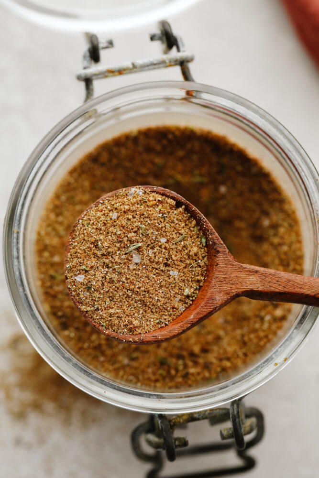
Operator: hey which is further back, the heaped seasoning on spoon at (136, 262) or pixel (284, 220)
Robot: Pixel (284, 220).
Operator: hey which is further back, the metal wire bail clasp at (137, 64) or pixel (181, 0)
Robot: Pixel (181, 0).
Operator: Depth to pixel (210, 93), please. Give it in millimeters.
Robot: 171 mm.
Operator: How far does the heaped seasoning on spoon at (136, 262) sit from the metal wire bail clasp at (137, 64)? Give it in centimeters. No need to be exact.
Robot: 5 cm.
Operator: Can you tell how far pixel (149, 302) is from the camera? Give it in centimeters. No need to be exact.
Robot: 16 cm.
